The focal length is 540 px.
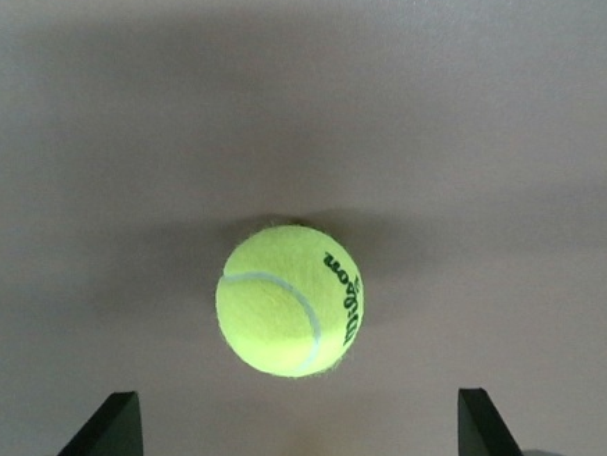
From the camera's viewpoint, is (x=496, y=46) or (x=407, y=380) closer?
(x=496, y=46)

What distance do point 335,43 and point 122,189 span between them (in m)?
0.125

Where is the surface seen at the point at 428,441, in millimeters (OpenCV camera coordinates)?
(74, 126, 319)

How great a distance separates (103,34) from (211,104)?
0.056m

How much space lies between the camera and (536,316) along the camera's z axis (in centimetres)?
28.4

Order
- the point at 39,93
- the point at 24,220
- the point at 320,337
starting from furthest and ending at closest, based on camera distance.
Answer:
the point at 24,220, the point at 39,93, the point at 320,337

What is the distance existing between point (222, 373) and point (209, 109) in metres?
0.148

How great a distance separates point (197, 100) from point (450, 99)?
0.117 meters

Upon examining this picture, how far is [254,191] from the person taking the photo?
0.266 m

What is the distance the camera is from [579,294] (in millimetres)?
278

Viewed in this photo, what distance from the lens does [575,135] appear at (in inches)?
9.70

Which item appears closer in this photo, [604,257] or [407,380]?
[604,257]

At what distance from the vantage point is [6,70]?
0.818 ft

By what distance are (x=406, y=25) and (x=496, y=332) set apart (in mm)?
169

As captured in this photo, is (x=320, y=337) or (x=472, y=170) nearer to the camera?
(x=320, y=337)

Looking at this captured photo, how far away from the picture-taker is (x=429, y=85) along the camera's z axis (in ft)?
0.793

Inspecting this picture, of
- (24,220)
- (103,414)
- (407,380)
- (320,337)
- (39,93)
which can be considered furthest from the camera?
(407,380)

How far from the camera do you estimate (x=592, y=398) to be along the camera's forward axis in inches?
11.91

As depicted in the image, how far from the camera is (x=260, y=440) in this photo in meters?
0.324

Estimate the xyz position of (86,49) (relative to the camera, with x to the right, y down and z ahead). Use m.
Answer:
(-0.098, -0.081, 0.244)

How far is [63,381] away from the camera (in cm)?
31.5

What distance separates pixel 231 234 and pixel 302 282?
0.210ft

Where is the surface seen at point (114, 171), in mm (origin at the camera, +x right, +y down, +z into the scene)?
(-92, -28, 266)
